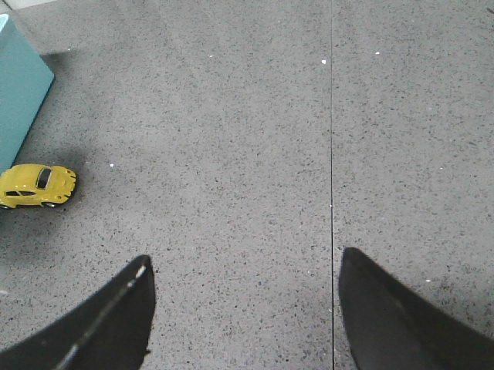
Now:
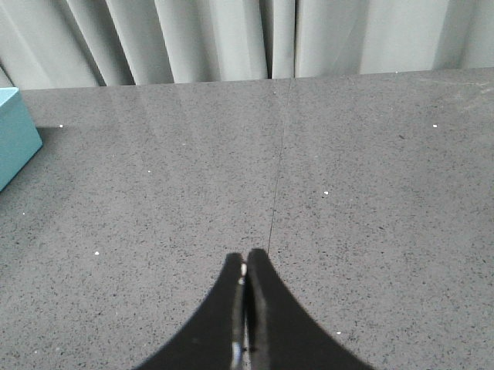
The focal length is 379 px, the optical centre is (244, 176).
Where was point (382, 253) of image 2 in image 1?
[475, 178]
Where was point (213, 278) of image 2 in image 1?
[272, 223]
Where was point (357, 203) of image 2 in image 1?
[438, 113]
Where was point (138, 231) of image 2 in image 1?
[179, 173]
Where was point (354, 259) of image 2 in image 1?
[440, 188]
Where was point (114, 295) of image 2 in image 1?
[168, 249]
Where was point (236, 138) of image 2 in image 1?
[273, 40]
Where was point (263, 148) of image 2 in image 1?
[308, 49]
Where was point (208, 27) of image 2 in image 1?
out of view
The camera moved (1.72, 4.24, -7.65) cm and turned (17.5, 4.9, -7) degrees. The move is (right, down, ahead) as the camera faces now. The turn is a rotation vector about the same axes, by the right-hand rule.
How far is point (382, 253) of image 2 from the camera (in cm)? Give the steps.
In image 1: (475, 178)
Lens distortion: small
Without the rotation = (475, 178) rotated by (-17.5, -4.9, 7) degrees = (436, 322)
Shift in y = 322 − 253 = 69 px
Pixels from centre = 322 − 176 = 146 px
Depth = (focal length × move down − pixels from centre × move ahead) ÷ shift = (379 × 4.24 − 146 × (-7.65)) ÷ 69 = (1606.96 − (-1116.9)) ÷ 69 = 2723.86 ÷ 69 = 39.5 cm
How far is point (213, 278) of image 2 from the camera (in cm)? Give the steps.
In image 1: (272, 223)
Lens distortion: small
Without the rotation = (272, 223) rotated by (-17.5, -4.9, 7) degrees = (226, 350)
Shift in y = 350 − 278 = 72 px
Pixels from centre = 350 − 176 = 174 px
Depth = (focal length × move down − pixels from centre × move ahead) ÷ shift = (379 × 4.24 − 174 × (-7.65)) ÷ 72 = (1606.96 − (-1331.1)) ÷ 72 = 2938.06 ÷ 72 = 40.8 cm
